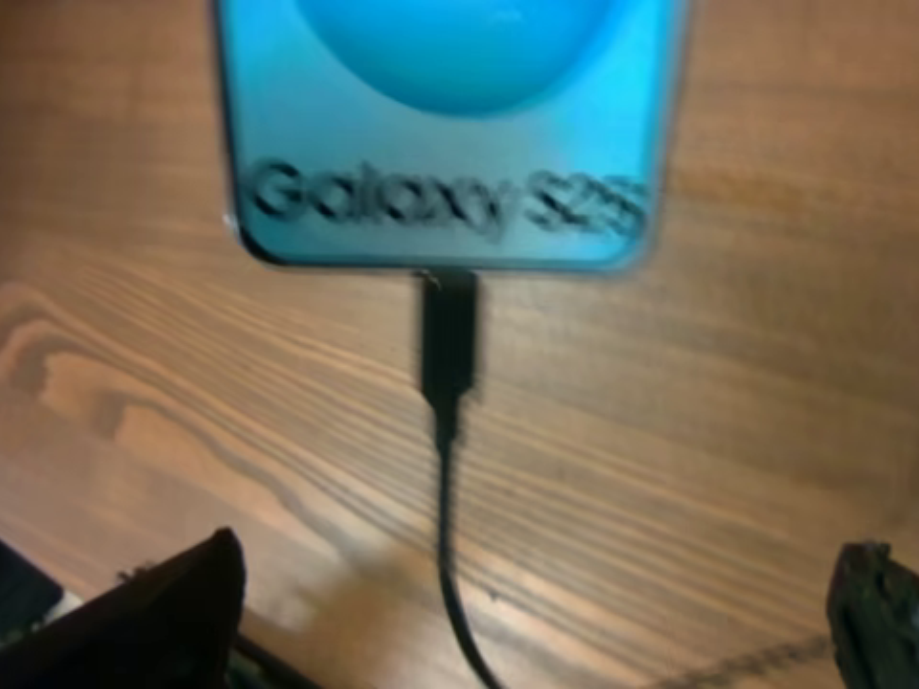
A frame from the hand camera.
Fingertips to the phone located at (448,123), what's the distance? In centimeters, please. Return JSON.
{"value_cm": 7.0}

